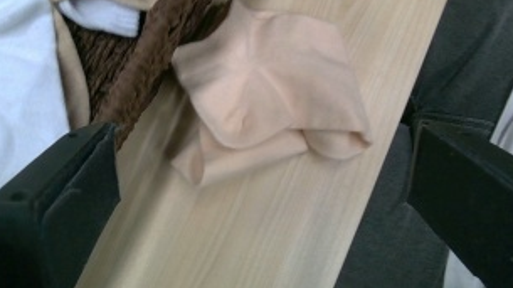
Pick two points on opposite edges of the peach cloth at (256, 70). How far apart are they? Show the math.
Real span ≈ 10.4 cm
Endpoints: (244, 5), (274, 163)
Apparent span = √((274 − 244)² + (163 − 5)²) = 161 px
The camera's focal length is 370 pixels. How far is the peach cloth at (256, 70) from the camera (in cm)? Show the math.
Distance = focal length × real span / apparent span = 370 × 10.4 / 161 = 23.9 cm
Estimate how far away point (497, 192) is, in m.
0.068
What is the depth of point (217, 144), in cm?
21.1
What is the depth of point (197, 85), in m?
0.203
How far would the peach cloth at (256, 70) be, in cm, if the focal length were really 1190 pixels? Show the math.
Distance = focal length × real span / apparent span = 1190 × 10.4 / 161 = 76.9 cm
